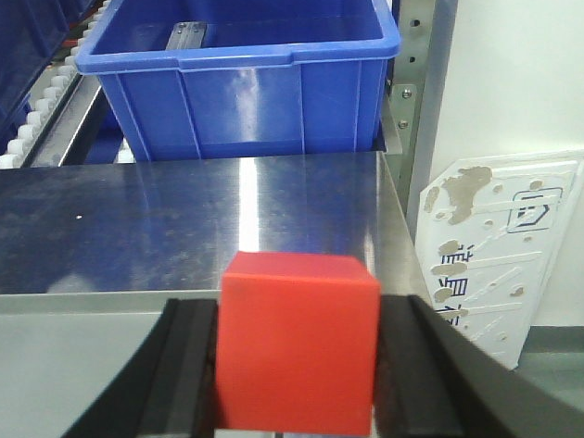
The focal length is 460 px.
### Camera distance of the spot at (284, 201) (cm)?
51.4 centimeters.

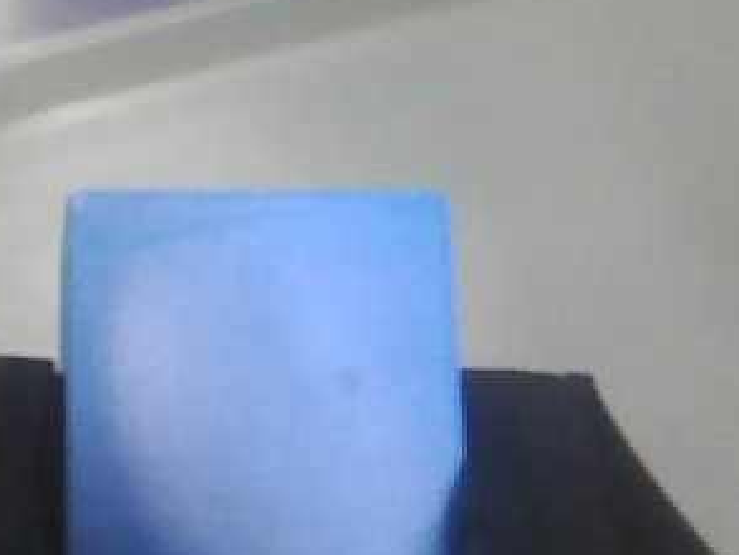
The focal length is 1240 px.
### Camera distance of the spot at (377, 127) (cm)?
26.5 centimeters.

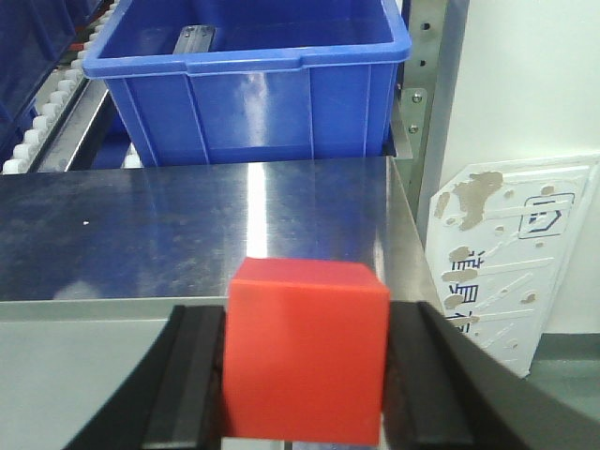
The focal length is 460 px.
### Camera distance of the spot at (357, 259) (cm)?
44.1 centimeters.

